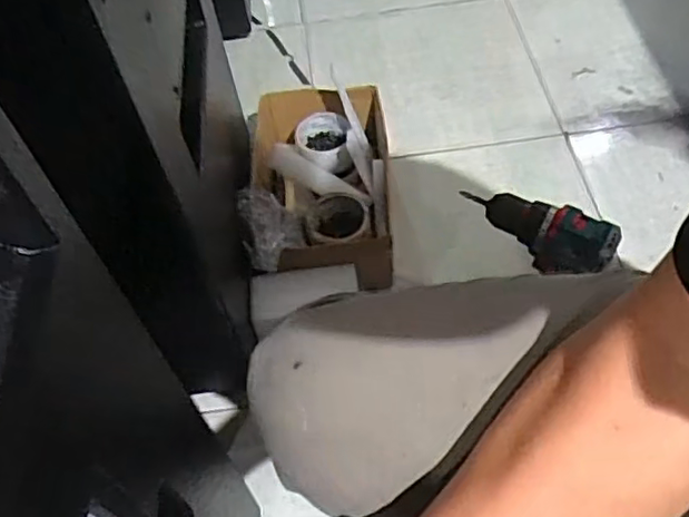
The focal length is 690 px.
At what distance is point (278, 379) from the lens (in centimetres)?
37.2

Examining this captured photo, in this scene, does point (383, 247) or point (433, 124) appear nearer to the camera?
point (383, 247)

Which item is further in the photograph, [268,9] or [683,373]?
[268,9]

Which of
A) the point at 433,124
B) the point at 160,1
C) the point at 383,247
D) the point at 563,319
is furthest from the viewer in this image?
the point at 433,124

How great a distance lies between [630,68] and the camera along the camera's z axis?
1.22 meters

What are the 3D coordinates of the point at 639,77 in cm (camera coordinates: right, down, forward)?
(52.7, -32.3, 121.2)

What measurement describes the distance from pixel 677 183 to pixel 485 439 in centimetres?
87.5

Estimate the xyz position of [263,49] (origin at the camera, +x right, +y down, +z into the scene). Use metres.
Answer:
(-0.154, -0.396, 1.307)

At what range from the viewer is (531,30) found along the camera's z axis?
1274mm

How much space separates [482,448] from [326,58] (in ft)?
3.58

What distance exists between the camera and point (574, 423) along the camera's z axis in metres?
0.30

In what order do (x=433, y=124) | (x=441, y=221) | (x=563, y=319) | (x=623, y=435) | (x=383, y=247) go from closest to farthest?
1. (x=623, y=435)
2. (x=563, y=319)
3. (x=383, y=247)
4. (x=441, y=221)
5. (x=433, y=124)

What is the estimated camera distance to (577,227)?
2.363ft

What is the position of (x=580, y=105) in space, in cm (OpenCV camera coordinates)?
(40.9, -26.5, 117.8)

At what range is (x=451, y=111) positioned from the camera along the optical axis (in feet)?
3.89

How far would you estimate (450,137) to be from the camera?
3.756 ft

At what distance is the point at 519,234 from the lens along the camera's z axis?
2.446 ft

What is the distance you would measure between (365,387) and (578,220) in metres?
0.45

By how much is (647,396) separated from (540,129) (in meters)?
0.91

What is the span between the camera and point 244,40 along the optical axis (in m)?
1.30

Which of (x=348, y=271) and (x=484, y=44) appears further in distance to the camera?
(x=484, y=44)

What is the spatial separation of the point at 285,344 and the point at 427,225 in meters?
0.65

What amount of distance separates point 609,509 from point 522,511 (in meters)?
0.04
